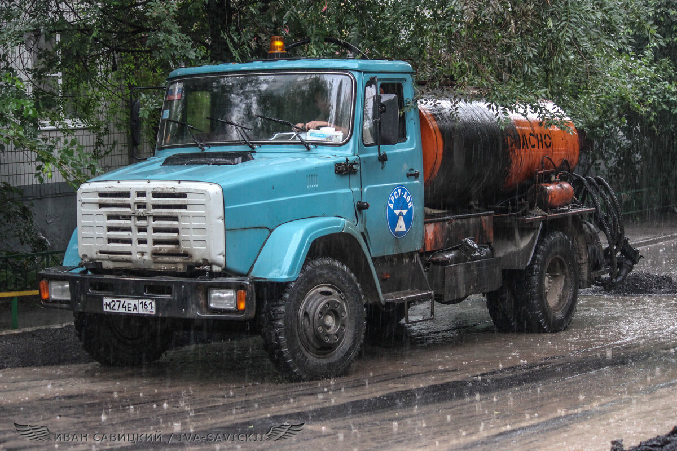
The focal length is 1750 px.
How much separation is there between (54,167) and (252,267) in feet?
18.7

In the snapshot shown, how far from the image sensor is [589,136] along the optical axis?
36.5 metres

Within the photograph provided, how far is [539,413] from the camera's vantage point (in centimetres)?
1180

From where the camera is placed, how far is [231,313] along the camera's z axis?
12463 millimetres

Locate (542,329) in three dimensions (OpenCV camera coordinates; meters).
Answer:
(2.17, 1.11, 18.65)

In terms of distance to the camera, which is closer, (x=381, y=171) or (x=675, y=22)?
(x=381, y=171)

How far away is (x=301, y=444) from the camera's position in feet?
34.1

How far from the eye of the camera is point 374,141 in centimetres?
1482

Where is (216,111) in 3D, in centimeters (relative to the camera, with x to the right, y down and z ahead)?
(-105, -98, 1505)

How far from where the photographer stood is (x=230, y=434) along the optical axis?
10.8 metres

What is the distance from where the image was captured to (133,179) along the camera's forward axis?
1312 cm

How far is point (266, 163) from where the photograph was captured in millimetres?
13683

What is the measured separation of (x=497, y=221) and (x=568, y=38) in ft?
7.33

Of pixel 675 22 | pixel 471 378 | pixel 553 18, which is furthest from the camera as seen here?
pixel 675 22

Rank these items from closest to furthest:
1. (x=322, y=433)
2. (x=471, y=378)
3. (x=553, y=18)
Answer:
(x=322, y=433) → (x=471, y=378) → (x=553, y=18)

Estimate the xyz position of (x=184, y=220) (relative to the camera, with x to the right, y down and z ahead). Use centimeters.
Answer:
(-111, -4, 1264)

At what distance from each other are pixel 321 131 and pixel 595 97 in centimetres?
689

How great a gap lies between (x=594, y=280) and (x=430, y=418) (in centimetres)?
975

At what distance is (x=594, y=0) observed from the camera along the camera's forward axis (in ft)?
59.1

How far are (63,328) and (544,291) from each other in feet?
16.8

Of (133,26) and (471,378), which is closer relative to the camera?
(471,378)

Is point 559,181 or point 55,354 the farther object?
point 559,181

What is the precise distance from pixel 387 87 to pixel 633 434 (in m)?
5.58
